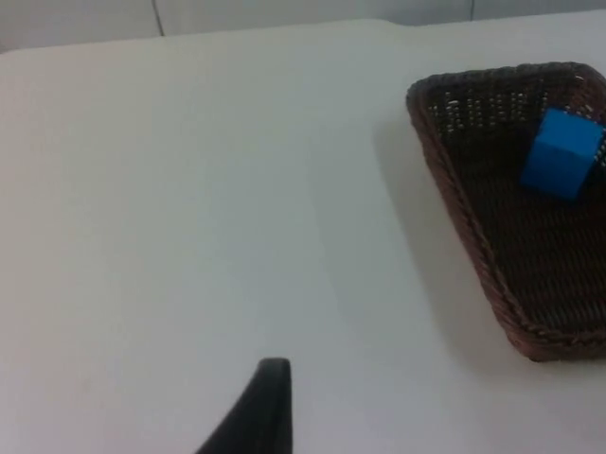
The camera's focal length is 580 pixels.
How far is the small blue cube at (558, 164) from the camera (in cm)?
48.6
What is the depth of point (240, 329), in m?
0.443
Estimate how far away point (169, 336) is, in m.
0.439
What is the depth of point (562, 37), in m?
0.722
